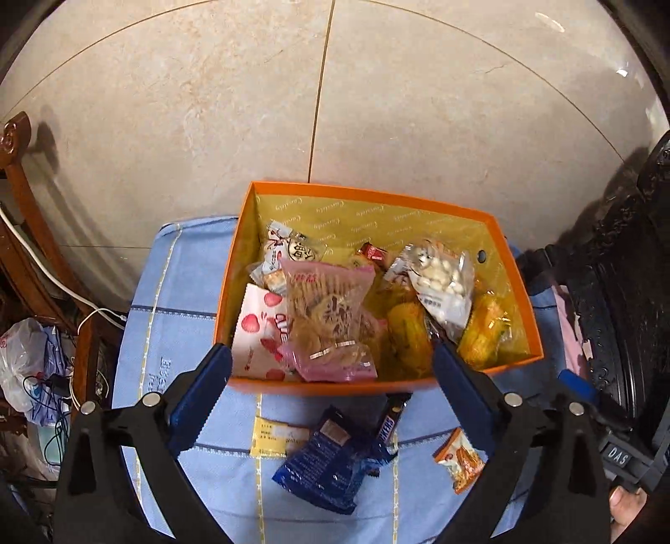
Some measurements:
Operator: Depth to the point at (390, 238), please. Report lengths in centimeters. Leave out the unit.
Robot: 36.1
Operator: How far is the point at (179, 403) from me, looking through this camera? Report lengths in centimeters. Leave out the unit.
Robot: 6.4
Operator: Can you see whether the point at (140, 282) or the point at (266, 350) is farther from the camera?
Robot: point at (140, 282)
